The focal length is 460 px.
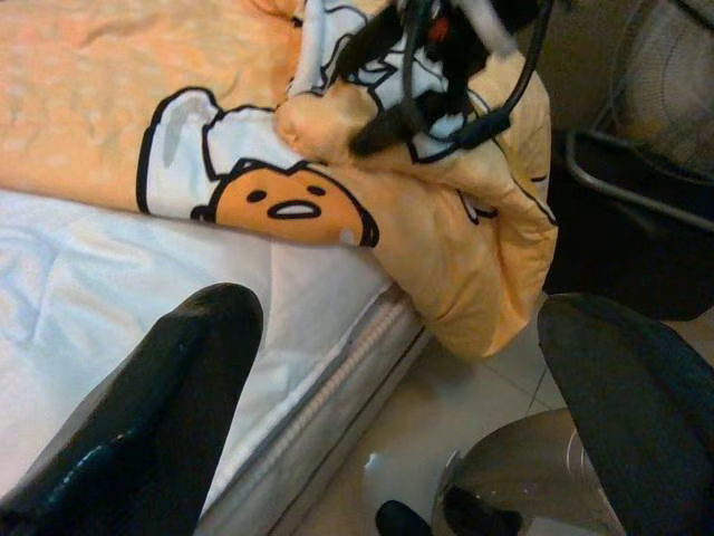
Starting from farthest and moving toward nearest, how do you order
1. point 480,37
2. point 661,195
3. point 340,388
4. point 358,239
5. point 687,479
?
point 661,195, point 340,388, point 358,239, point 480,37, point 687,479

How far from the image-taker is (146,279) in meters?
0.26

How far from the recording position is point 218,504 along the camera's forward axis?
265mm

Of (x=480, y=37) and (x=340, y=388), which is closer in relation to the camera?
(x=480, y=37)

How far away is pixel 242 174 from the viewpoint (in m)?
0.29

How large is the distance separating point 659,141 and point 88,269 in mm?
1048

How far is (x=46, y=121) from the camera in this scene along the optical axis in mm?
290

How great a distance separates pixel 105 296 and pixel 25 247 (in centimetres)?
5.3

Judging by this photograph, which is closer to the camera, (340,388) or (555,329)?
(555,329)

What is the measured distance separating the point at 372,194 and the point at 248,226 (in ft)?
0.29

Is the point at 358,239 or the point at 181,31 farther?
the point at 181,31

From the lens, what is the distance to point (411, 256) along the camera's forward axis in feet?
1.14

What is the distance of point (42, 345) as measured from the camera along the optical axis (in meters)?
0.22

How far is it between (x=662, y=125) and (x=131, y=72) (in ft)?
3.15

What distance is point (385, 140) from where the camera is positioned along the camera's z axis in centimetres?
30.2

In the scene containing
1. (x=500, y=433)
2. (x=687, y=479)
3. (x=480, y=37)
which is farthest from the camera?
(x=500, y=433)

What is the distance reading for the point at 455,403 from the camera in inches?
34.95

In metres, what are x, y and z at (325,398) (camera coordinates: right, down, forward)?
(-0.028, 0.100, 0.351)

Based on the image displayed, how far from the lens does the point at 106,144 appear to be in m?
0.29

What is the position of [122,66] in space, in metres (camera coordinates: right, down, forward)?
(-0.183, -0.155, 0.342)

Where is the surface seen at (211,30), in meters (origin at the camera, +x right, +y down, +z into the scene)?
(-0.133, -0.213, 0.399)

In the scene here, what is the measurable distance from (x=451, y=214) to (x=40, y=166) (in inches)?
11.35

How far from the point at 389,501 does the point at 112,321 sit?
0.67 meters
